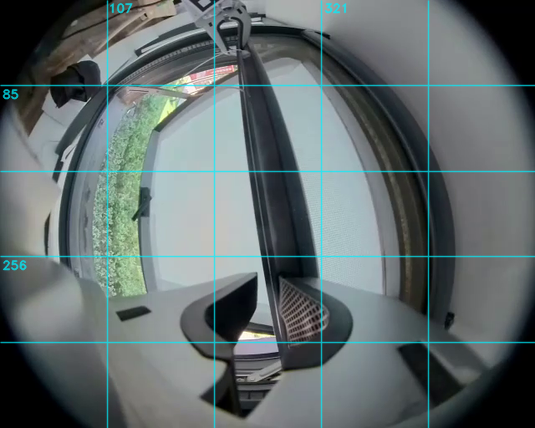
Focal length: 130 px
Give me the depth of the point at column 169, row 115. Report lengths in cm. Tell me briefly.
The depth is 41.9 cm.
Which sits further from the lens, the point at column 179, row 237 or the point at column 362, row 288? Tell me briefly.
The point at column 179, row 237, I'd say.
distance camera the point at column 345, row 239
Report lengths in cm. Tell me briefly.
It's about 22.3 cm away.
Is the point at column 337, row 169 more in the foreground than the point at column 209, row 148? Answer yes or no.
Yes.
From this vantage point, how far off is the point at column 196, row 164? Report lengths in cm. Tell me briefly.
Depth: 35.4 cm.
